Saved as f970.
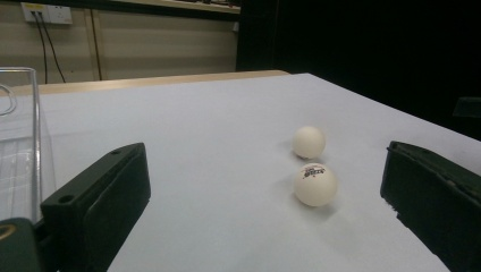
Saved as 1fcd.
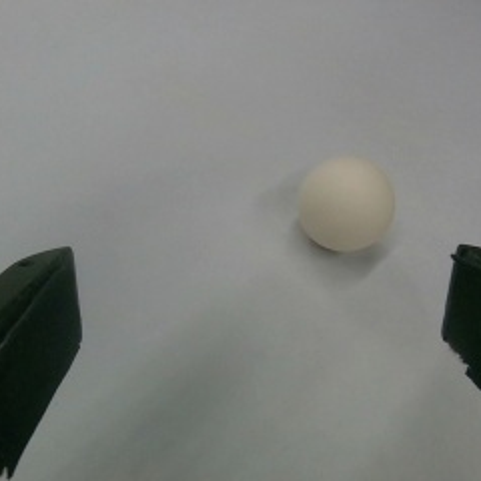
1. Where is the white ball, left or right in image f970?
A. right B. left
A
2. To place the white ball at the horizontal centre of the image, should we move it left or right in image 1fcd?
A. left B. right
A
